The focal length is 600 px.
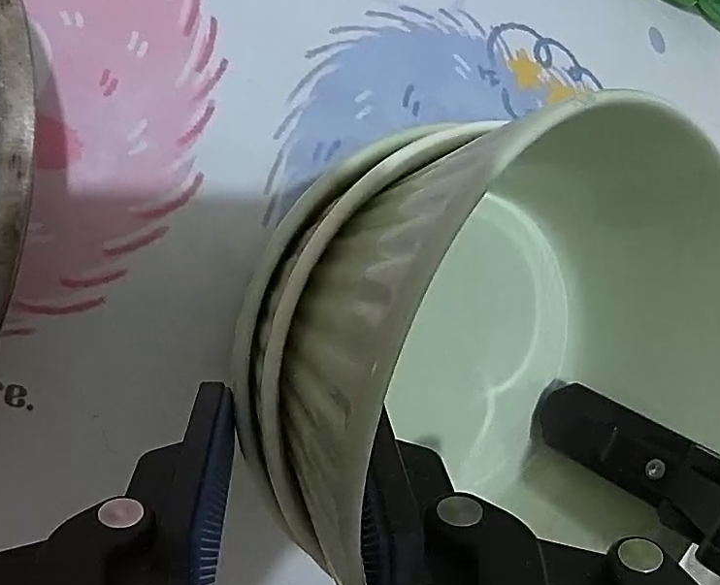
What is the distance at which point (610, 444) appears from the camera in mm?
134

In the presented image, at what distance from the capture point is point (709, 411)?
0.132 meters

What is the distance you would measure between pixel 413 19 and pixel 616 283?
119 mm

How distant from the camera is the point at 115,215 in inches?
6.21

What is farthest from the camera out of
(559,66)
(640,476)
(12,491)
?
(559,66)

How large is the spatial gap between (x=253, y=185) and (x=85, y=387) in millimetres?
78

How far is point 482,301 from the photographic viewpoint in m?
0.143

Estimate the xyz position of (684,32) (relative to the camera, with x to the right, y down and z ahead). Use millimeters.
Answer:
(187, -140, 277)

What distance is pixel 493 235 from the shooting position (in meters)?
0.141

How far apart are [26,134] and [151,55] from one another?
0.072m

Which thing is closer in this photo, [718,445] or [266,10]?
[718,445]

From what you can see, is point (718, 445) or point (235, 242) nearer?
point (718, 445)

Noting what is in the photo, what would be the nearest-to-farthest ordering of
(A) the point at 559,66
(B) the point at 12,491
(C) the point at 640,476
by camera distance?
(C) the point at 640,476, (B) the point at 12,491, (A) the point at 559,66

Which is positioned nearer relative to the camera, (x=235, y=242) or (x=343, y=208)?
(x=343, y=208)

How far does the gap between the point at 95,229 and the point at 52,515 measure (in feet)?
0.285

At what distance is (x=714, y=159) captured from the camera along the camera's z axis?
0.346 ft

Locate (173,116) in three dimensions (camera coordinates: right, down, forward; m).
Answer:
(-0.054, -0.051, 0.163)

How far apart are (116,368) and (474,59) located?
0.542 ft

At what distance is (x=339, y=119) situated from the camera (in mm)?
187

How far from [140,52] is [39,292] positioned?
0.251 feet

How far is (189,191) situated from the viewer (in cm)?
16.7

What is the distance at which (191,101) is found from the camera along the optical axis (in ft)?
0.543

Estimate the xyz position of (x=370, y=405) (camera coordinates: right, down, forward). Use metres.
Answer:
(0.001, 0.015, 0.079)
